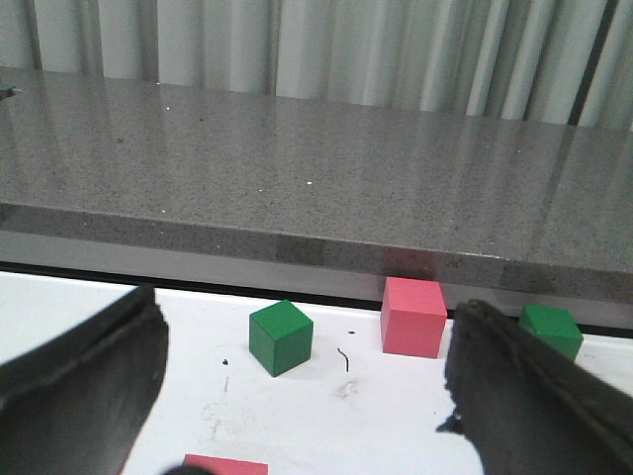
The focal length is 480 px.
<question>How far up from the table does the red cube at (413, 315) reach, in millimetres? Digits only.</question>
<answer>61</answer>
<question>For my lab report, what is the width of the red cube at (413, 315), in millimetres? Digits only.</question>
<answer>71</answer>
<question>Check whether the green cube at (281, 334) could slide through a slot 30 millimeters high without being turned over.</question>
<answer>No.</answer>
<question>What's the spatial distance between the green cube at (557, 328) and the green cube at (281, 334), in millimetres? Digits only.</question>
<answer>292</answer>
